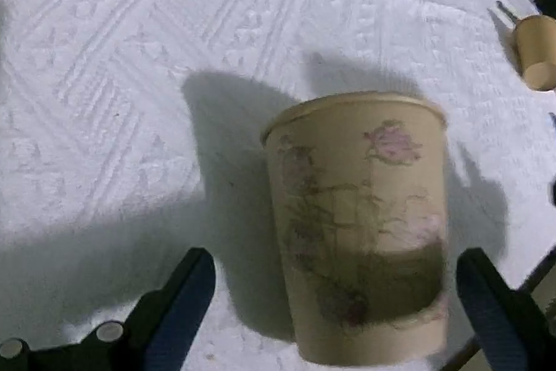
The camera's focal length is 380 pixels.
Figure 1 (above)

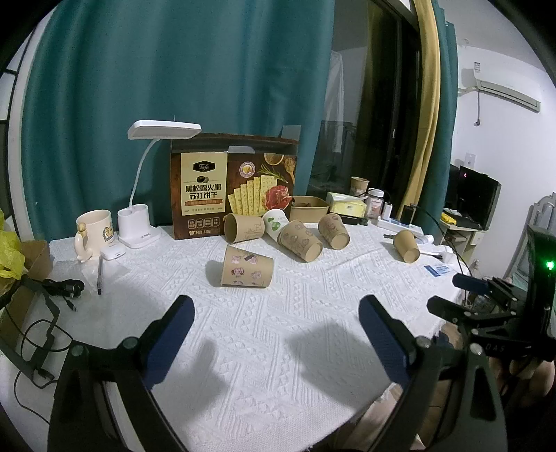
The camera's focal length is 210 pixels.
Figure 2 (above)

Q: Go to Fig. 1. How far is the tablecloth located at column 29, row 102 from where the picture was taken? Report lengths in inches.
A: 4.3 inches
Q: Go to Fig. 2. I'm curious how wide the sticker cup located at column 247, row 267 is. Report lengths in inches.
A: 3.4 inches
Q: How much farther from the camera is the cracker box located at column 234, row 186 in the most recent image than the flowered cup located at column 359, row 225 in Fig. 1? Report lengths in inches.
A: 15.8 inches
